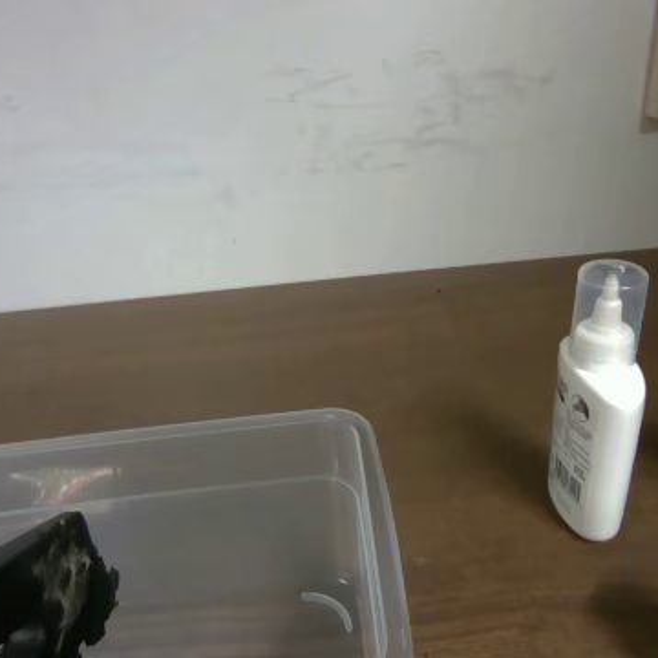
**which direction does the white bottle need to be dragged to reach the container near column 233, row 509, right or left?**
left

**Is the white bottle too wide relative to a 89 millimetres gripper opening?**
no

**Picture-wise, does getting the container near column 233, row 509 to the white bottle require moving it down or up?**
up

